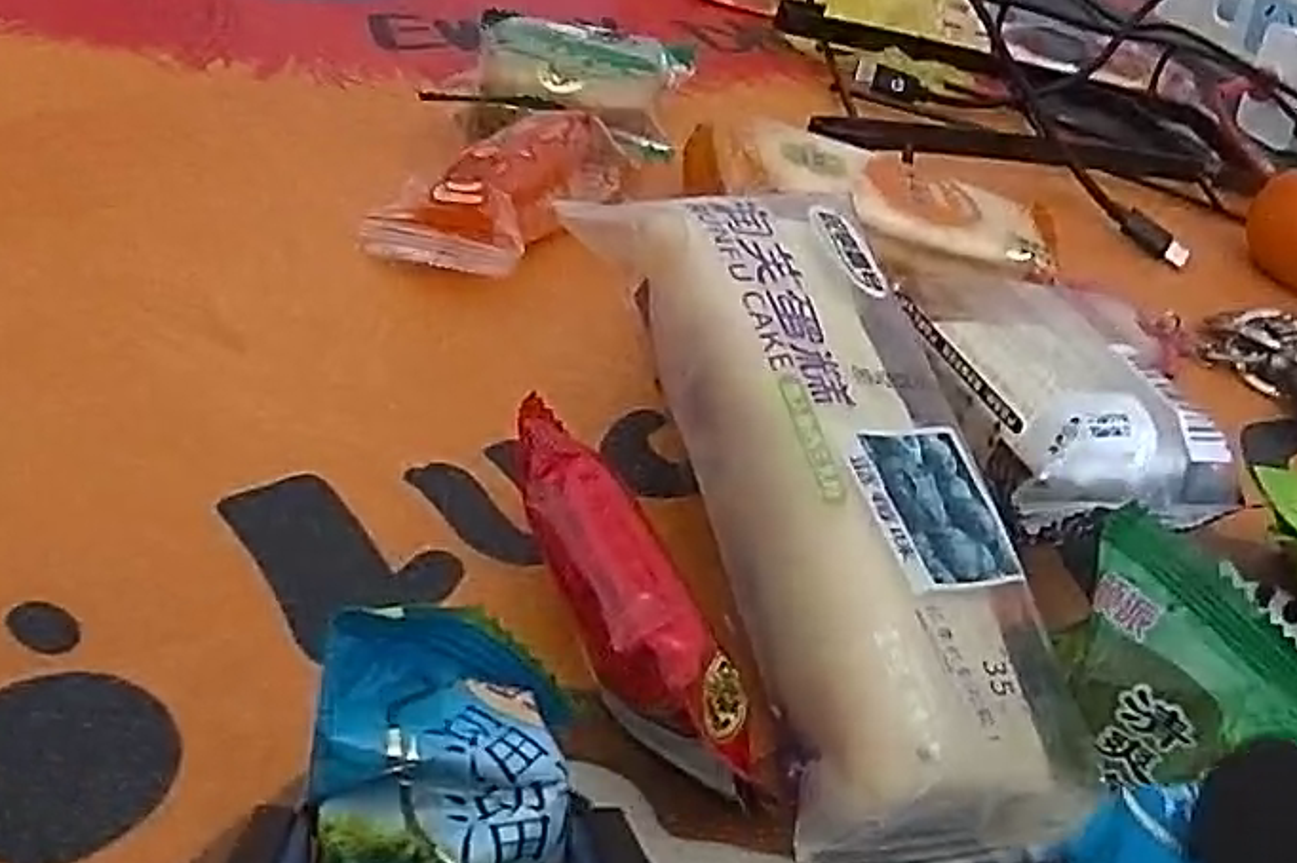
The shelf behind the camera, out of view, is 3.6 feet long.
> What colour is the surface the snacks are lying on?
Mostly orange
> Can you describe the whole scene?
Several individually wrapped snacks lie scattered on an orange surface printed with large dark lettering. A long, pale wrapped cake is in the middle, with smaller colourful packets around it. Black cables and other clutter are at the top right.
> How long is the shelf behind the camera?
3.6 feet
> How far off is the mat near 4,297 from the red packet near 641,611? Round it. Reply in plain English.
It's about 6 inches.
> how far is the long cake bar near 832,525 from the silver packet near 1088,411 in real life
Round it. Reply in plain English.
Just about 3 inches.
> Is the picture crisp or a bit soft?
A bit soft and blurry
